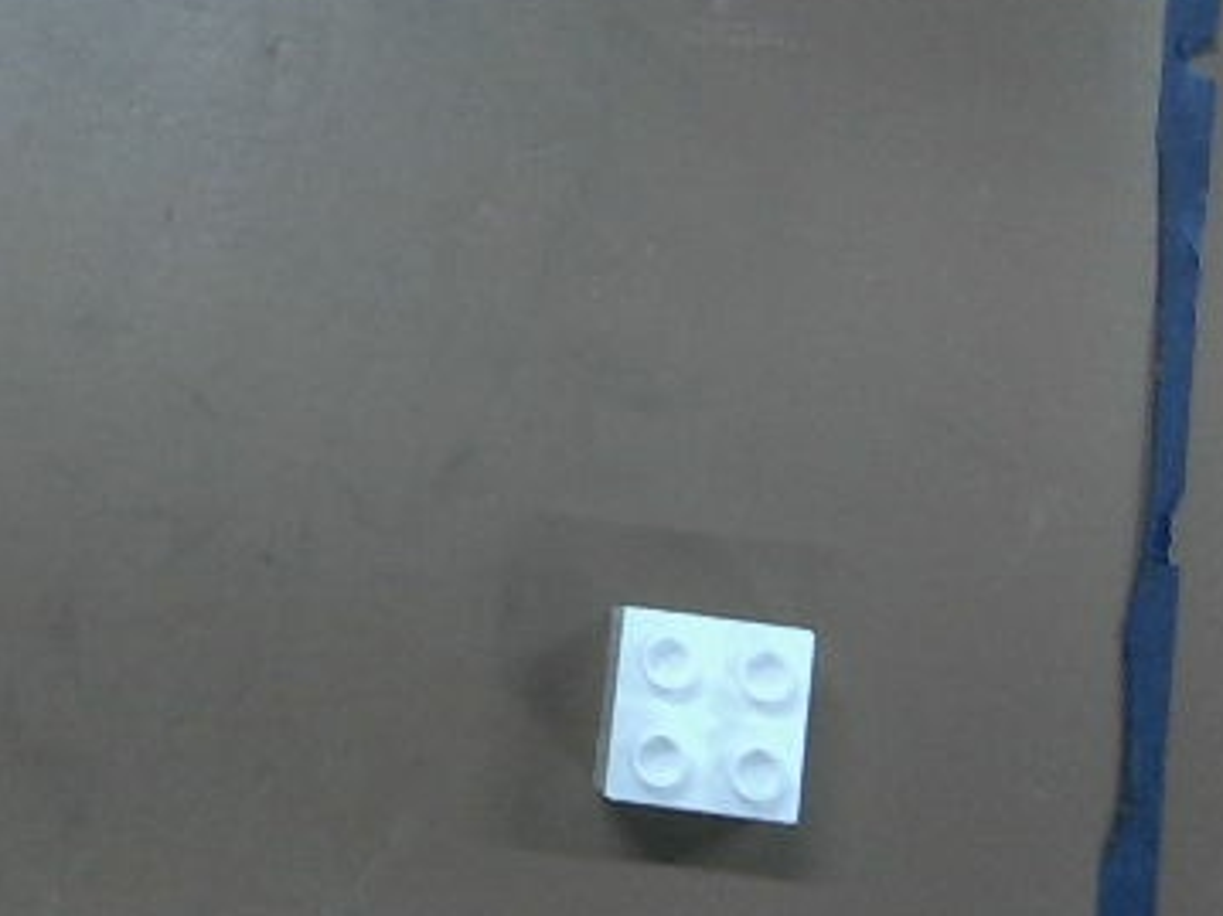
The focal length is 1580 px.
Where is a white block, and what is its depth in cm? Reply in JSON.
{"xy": [703, 713], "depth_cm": 25.9}
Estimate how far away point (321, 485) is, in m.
0.287
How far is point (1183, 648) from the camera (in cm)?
27.7
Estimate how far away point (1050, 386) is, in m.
0.283
